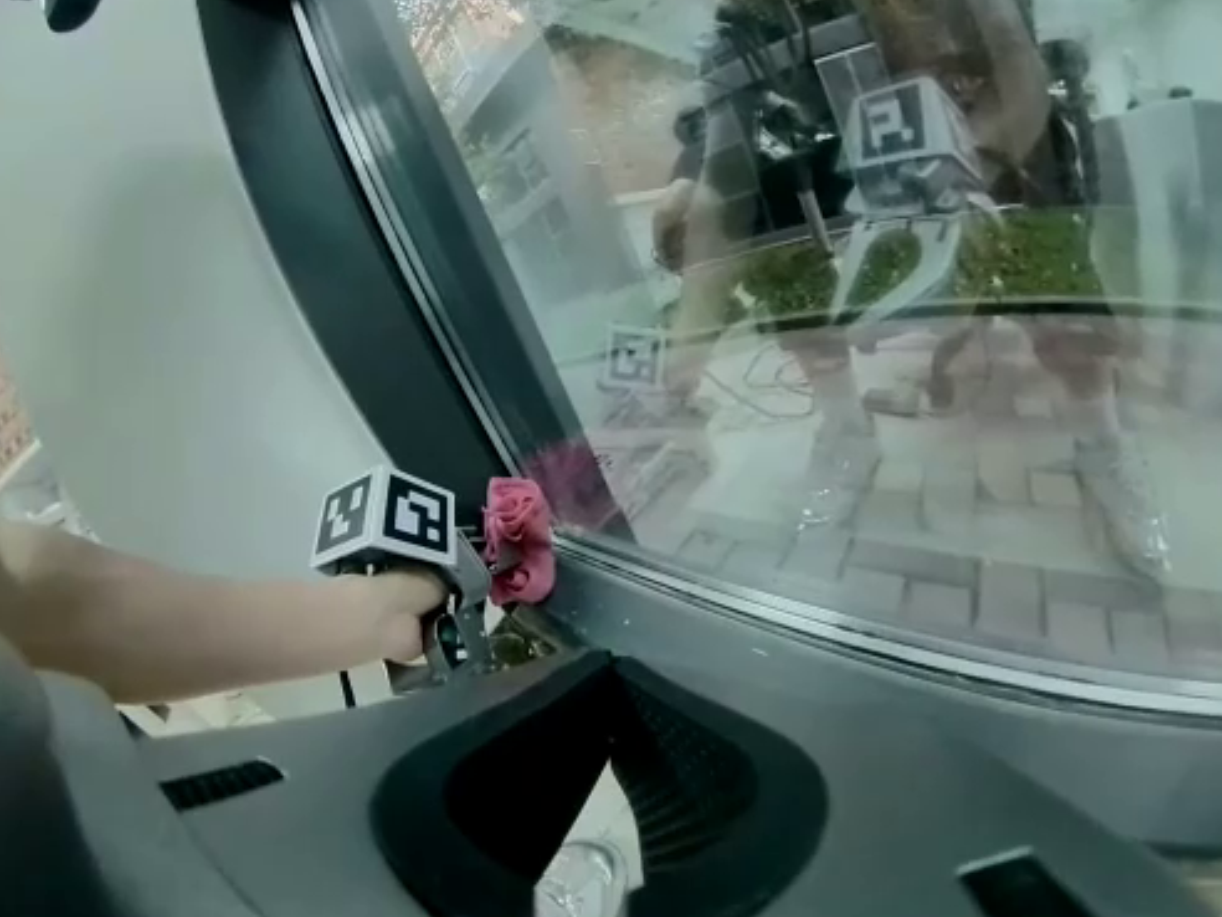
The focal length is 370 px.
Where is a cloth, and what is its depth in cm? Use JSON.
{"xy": [517, 538], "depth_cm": 36.0}
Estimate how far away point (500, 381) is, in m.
0.38
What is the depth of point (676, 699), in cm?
7.9
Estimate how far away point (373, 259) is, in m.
0.28
